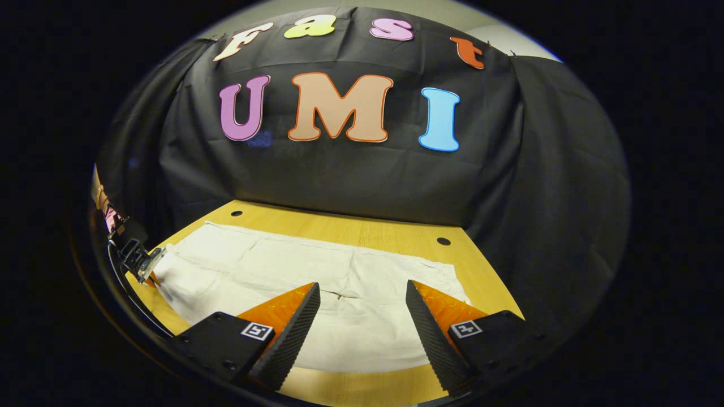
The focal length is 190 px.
(1) Say which is nearer to the lens: the spot at [442, 100] or the spot at [428, 284].
Solution: the spot at [428, 284]
(2) What depth would a depth sensor at the camera report for the spot at [385, 189]?
Solution: 23.2 in
(3) Depth reading at the spot at [489, 207]?
Solution: 26.6 in
(4) Find out if the spot at [443, 239] is farther than 30 in from the camera
Solution: no
(5) Figure out whether the spot at [386, 288] or the spot at [367, 93] is nearer the camera.
Solution: the spot at [386, 288]
(6) Estimate how far the spot at [386, 288] lies from the spot at [428, 284] in the physical scene.
Solution: 3.9 in
